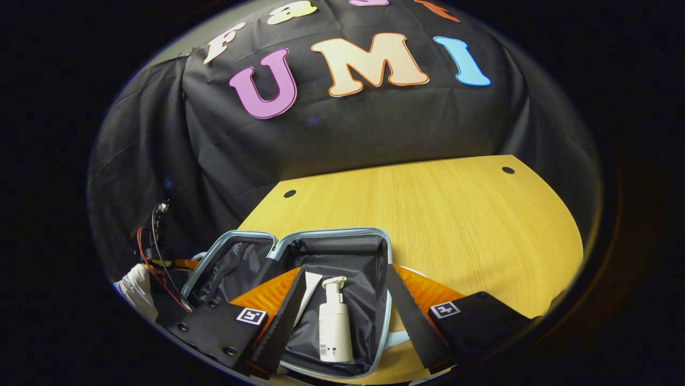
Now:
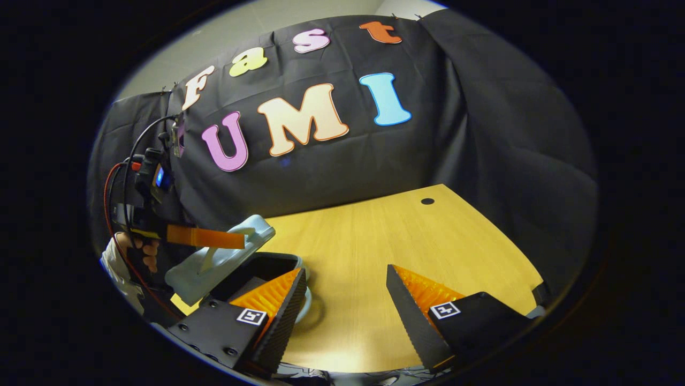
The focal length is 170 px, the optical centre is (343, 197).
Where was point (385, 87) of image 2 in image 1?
[460, 50]
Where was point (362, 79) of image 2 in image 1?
[435, 38]
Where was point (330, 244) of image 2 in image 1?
[423, 211]
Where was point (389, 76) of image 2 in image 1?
[462, 43]
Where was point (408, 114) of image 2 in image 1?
[487, 80]
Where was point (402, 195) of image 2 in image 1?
[479, 160]
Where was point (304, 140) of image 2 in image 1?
[376, 82]
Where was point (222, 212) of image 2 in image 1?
[251, 170]
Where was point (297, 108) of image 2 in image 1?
[366, 49]
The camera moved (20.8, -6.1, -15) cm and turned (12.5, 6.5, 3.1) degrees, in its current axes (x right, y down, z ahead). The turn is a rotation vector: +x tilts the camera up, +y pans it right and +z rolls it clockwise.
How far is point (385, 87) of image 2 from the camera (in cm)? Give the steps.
In image 1: (460, 50)
Lens distortion: too large to triangulate
Depth by eye ≈ 59.4 cm
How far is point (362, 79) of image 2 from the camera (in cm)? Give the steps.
In image 1: (435, 38)
Lens distortion: too large to triangulate
Depth by eye ≈ 59.1 cm
